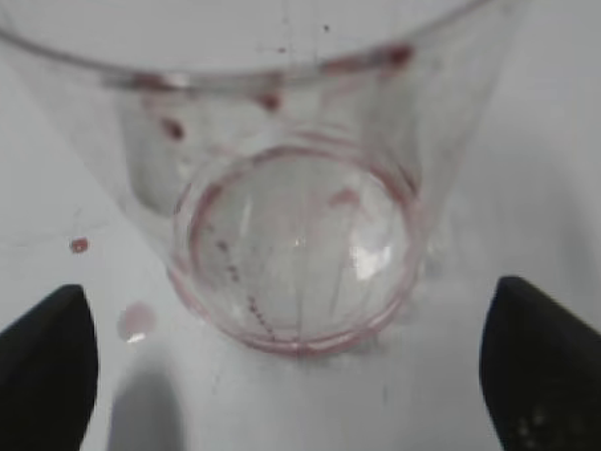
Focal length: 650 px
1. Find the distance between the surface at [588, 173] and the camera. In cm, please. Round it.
The surface at [588, 173] sits about 15 cm away.
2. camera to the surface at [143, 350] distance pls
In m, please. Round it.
The surface at [143, 350] sits about 0.13 m away.
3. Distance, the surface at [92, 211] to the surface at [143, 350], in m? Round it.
0.04 m
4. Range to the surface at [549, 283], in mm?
135 mm from the camera.
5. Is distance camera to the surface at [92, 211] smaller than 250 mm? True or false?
true
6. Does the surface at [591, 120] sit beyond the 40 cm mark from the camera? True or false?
false
